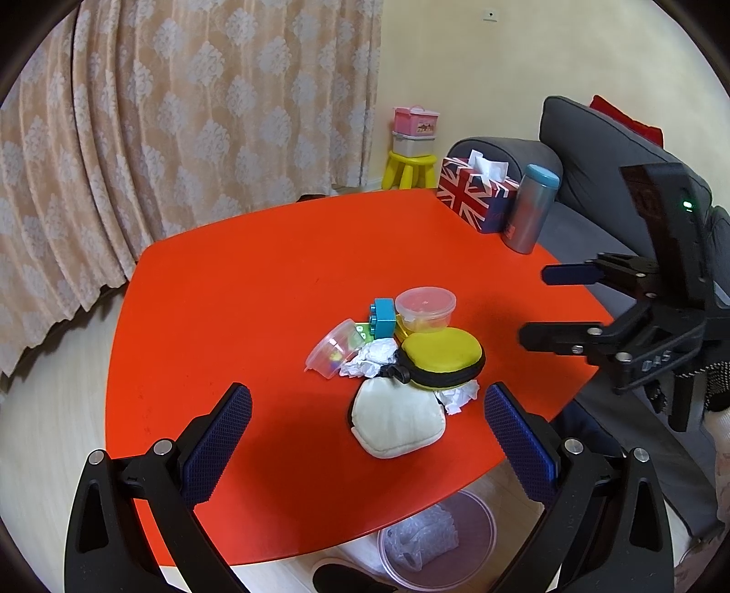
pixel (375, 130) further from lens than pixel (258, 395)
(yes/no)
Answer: yes
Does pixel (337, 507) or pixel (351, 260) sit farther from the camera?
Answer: pixel (351, 260)
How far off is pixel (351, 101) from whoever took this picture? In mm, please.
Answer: 1020 millimeters
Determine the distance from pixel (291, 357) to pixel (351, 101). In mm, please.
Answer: 1232 millimeters
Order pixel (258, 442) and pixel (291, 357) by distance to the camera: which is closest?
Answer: pixel (258, 442)
